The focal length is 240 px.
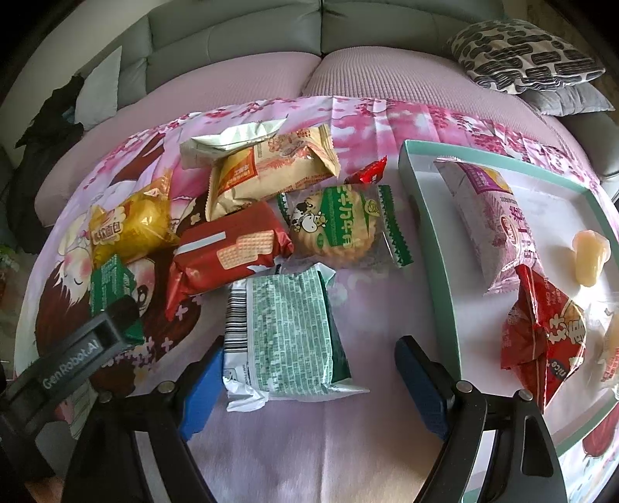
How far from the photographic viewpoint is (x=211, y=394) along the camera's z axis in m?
0.080

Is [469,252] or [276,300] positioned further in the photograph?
[469,252]

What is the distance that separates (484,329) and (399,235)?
0.247ft

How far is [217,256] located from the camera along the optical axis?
0.368 feet

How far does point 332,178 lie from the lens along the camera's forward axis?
168 millimetres

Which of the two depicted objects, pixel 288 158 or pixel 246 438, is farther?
pixel 288 158

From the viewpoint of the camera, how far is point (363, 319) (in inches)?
4.85

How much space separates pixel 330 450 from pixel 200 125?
1.163 feet

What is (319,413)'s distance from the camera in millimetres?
103

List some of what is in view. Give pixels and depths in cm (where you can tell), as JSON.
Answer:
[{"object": "pale jelly", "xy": [590, 255]}, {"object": "red biscuit pack", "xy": [228, 248], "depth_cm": 11.3}, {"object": "beige pack", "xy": [271, 170], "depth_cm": 14.2}, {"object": "pale green pack", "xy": [290, 333], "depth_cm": 9.9}, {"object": "pink pack", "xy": [491, 217], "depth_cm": 10.5}, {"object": "red packet", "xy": [542, 333]}]

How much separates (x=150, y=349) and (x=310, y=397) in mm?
111

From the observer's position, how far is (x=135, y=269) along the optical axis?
15.5 centimetres

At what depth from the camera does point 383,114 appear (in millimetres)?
220

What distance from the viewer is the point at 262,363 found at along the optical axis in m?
0.094

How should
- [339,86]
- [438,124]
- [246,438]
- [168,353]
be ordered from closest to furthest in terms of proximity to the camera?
[246,438], [168,353], [438,124], [339,86]

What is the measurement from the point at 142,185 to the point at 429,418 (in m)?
0.296

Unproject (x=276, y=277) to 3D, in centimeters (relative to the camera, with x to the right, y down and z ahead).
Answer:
(-1.8, 0.2, 11.5)

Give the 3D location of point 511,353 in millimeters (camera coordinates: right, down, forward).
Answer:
(96, 39, 81)
